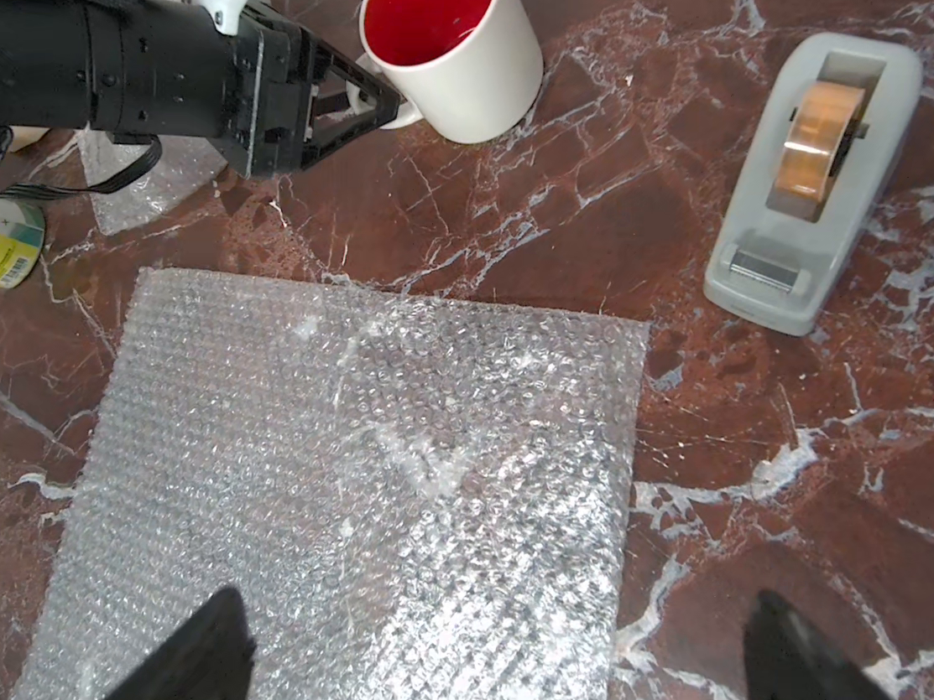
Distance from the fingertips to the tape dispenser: 21.5 cm.
